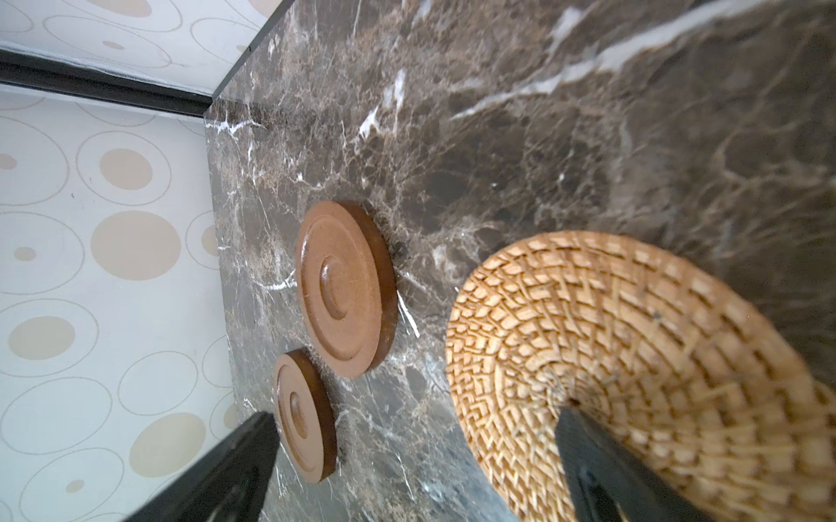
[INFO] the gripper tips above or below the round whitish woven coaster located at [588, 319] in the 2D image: below
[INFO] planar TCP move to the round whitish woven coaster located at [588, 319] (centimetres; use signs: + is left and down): (-5.3, -3.2)
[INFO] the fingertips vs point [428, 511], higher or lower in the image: higher
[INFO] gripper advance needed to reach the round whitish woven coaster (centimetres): 1.0
